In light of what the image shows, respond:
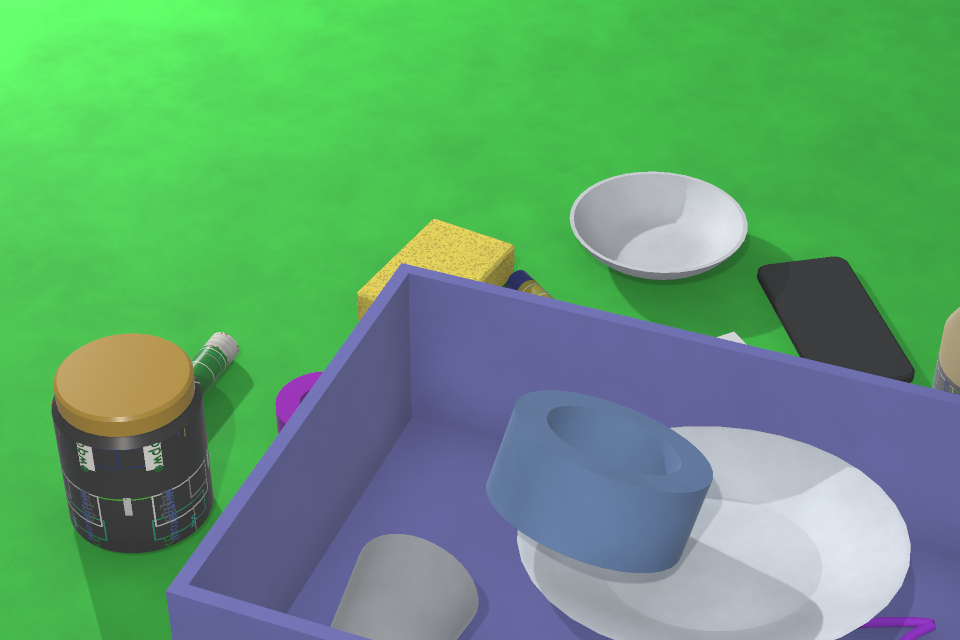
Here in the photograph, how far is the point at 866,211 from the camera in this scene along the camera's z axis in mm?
1416

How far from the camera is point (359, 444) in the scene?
44.64 inches

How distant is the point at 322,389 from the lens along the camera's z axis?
105.9 centimetres

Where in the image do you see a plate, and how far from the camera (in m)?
[750,553], 1.017 m

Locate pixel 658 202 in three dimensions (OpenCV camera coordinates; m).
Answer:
(0.134, -0.088, 1.404)

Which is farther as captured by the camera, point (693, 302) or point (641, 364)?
point (693, 302)

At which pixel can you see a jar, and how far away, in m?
(132,443), 1.066 m

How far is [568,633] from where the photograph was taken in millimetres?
1071

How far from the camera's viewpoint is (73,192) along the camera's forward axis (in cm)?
142.9

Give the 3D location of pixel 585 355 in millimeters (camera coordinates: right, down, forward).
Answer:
(64, 22, 1133)

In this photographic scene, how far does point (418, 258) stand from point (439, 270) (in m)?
0.021

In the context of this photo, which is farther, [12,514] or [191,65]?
[191,65]

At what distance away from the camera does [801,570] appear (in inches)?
39.48

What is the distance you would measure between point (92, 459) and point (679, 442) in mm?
335

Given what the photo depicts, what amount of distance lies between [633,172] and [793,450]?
432 millimetres

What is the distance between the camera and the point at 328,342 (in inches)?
50.61

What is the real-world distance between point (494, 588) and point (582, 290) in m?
0.303

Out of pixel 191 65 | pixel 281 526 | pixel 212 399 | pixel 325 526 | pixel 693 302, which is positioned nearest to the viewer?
pixel 281 526

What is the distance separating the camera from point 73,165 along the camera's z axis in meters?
1.459
